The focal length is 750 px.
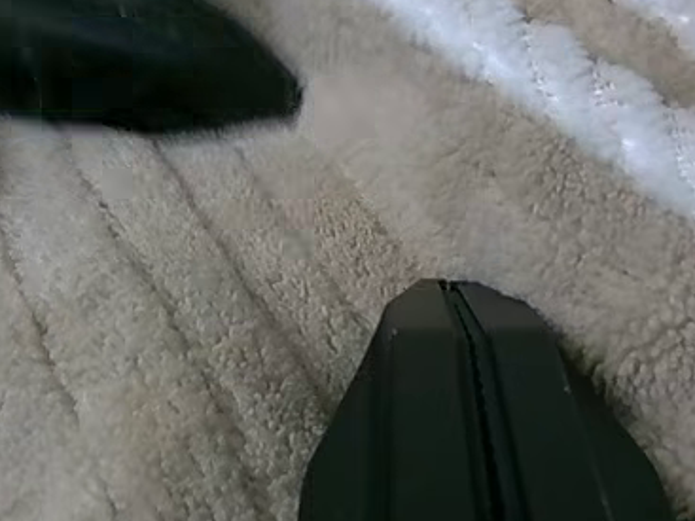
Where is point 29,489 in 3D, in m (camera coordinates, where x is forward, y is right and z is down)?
(0.079, -0.033, 0.024)

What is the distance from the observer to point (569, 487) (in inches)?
2.43

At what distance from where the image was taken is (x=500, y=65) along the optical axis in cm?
9.8

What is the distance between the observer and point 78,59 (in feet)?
0.36

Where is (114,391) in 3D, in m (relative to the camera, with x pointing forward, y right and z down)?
(0.082, -0.025, 0.014)

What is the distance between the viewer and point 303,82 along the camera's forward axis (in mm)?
115

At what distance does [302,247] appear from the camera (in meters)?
0.10

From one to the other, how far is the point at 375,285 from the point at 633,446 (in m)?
0.04

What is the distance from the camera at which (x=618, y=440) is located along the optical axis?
66 millimetres

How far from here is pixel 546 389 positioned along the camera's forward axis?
6.8 centimetres

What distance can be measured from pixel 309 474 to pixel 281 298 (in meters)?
0.03

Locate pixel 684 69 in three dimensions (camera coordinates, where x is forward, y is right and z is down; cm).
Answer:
(9.3, 4.3, -2.4)

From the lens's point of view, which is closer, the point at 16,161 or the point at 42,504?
the point at 42,504

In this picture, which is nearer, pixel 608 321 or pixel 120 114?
pixel 608 321

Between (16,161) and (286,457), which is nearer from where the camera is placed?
(286,457)

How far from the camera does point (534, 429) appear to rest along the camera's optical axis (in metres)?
0.07

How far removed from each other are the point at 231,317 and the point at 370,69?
0.04 m

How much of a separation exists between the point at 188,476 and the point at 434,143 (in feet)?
0.17

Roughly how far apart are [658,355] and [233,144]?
6.6 cm

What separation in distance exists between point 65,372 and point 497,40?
0.223 ft

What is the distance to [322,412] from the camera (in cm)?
8.2
